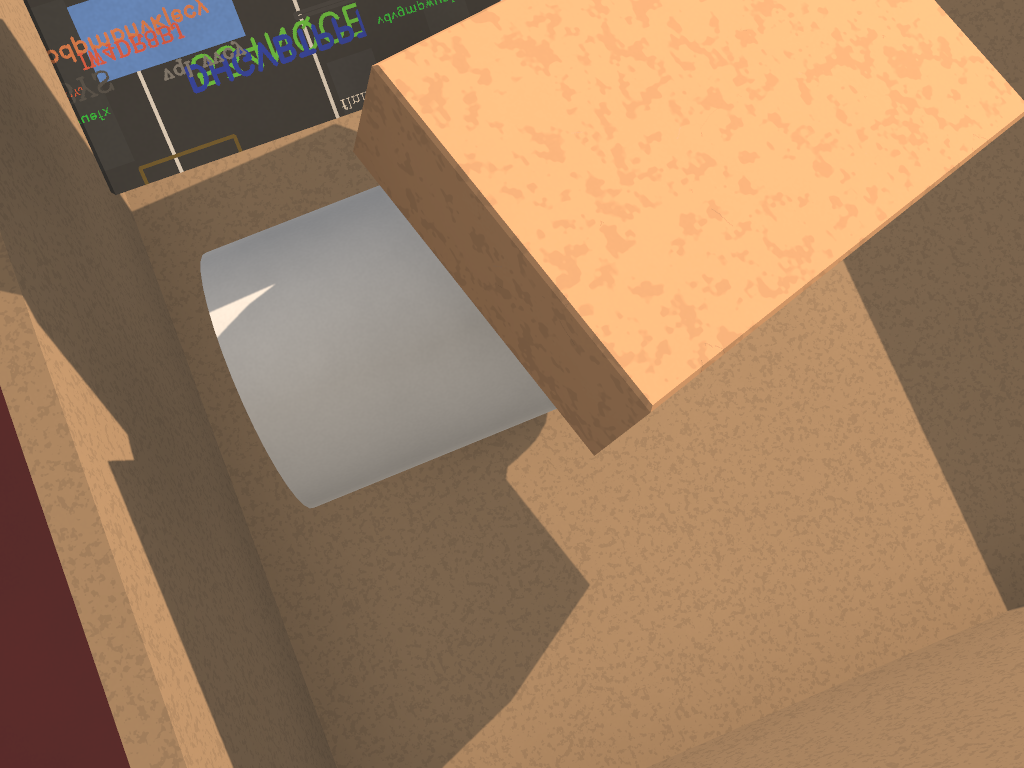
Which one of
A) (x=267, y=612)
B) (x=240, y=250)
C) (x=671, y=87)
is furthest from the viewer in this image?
(x=267, y=612)

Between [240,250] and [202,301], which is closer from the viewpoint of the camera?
[240,250]

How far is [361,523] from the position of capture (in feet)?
1.05

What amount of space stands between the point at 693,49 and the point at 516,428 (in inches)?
5.93

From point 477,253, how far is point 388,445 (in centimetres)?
6.4

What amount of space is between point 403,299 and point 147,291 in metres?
0.13

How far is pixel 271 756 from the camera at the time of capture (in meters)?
0.25

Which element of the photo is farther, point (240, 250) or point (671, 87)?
point (240, 250)

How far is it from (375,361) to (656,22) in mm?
95

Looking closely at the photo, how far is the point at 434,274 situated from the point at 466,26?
0.187ft

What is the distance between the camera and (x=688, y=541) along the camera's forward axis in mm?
321

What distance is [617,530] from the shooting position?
322mm

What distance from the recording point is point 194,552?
0.26m

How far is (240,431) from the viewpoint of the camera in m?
0.33

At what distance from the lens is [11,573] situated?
0.32 metres

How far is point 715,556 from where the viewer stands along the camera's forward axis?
1.052 feet

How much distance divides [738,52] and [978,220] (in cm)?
17.0

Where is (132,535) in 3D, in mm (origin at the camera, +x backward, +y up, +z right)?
(-219, -34, -84)

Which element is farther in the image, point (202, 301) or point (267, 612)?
point (202, 301)

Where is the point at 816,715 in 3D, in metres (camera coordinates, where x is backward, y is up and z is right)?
(-0.293, -0.098, 0.090)

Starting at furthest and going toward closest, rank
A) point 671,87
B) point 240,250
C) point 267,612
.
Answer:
point 267,612, point 240,250, point 671,87

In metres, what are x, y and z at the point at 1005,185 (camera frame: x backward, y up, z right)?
(-0.339, 0.068, 0.169)

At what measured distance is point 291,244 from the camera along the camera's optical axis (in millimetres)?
236
